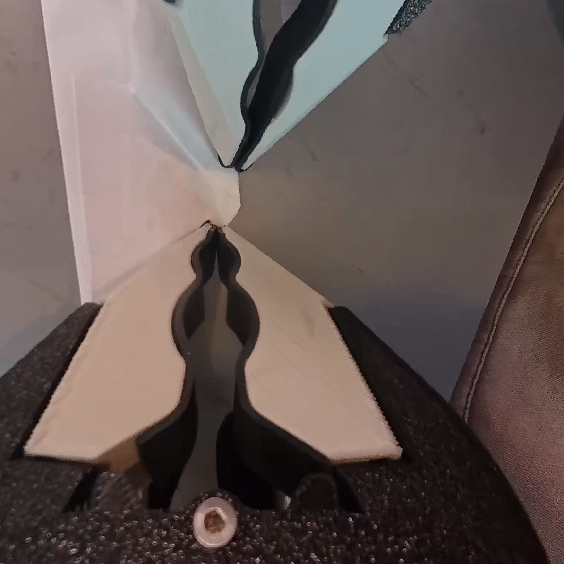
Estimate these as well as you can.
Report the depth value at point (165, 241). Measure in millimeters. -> Close to 143 mm.
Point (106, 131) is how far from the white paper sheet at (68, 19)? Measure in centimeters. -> About 3.9 cm apart.
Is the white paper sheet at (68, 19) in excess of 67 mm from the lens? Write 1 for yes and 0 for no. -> 1
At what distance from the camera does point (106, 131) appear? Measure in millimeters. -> About 131 mm.
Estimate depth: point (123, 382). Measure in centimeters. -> Close to 7.3 cm.
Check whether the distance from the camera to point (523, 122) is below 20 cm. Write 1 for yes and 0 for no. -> 0
